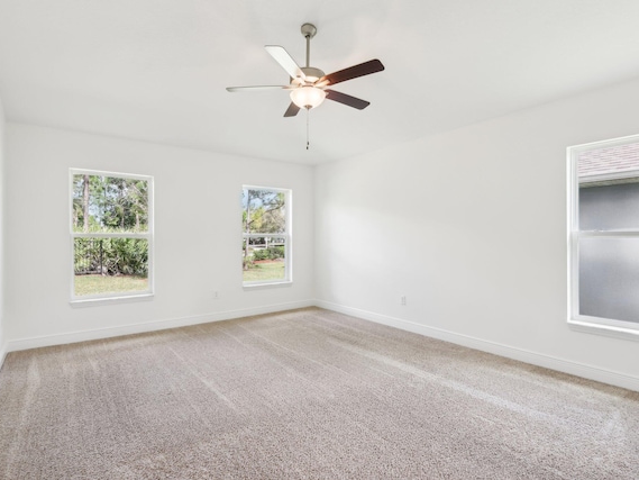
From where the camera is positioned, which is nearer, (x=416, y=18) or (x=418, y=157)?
(x=416, y=18)

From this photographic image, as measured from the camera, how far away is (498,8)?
2.29m

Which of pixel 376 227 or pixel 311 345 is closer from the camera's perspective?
pixel 311 345

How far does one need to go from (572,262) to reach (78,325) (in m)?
5.41

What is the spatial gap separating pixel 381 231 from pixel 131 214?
3.42 meters

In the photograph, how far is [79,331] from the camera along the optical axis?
13.5ft

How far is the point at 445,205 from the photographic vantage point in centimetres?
421

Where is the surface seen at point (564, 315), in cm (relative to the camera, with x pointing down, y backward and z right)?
(70, -324, 228)

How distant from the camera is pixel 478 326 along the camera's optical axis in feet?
12.8

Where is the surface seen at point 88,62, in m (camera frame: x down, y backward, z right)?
(-1.47, -2.84, -1.92)

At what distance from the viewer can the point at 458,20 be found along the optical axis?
7.93 ft

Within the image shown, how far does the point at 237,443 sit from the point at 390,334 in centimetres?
274

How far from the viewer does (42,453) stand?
200 centimetres

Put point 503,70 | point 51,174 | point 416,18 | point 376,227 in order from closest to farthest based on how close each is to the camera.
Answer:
point 416,18 < point 503,70 < point 51,174 < point 376,227

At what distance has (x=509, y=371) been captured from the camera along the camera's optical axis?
3.25m

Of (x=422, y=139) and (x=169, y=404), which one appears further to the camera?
(x=422, y=139)

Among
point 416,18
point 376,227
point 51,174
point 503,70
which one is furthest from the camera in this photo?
point 376,227

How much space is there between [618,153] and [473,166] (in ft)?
4.06

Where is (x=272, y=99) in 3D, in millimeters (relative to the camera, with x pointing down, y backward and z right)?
(-1488, -3649, -501)

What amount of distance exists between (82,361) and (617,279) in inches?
203

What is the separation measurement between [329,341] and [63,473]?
279 cm

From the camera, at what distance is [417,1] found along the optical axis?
2.26 metres

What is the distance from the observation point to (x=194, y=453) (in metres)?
2.01
